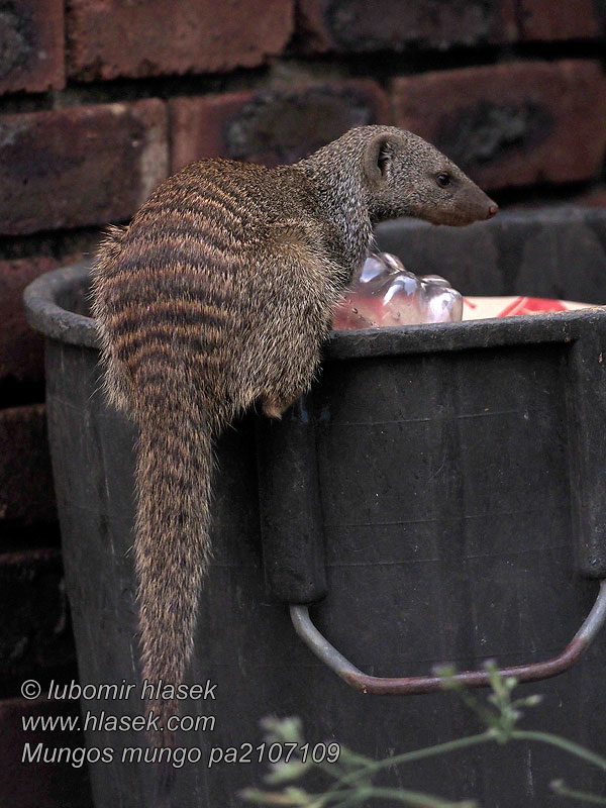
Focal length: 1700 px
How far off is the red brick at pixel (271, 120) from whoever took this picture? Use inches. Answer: 66.3 in
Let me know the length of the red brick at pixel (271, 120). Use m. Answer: 0.215 m
